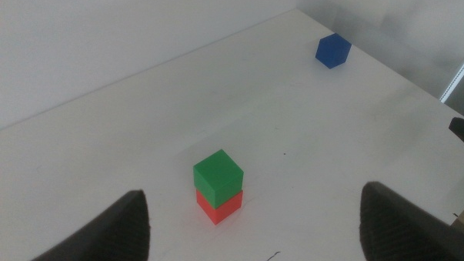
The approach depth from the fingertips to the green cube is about 31 cm.
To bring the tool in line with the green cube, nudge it left.
